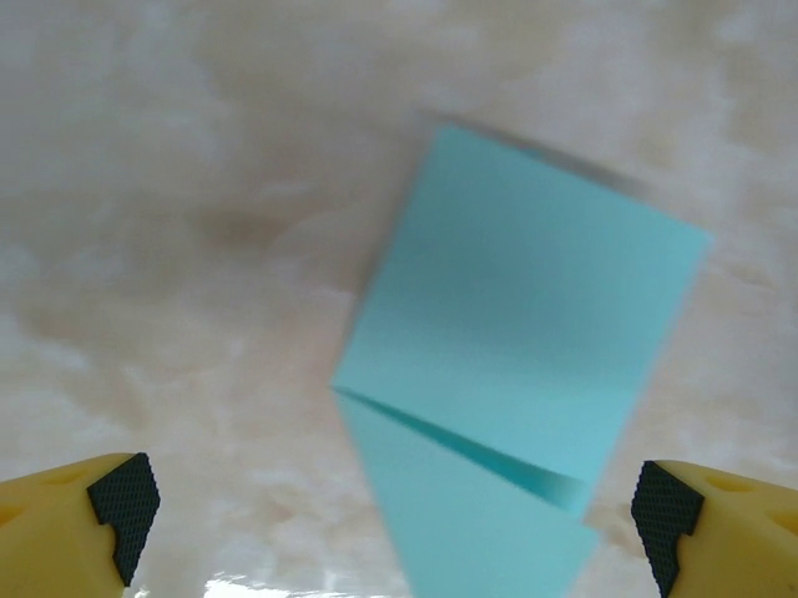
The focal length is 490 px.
[request] Lateral offset, tool tip to the paper at x=528, y=292?
(a) 0.044 m left
(b) 0.044 m right
[reply] (b)
[request] Going 0.1 m along the direction the fingers point: short of the paper at x=528, y=292 still?
(a) No
(b) Yes
[reply] (a)
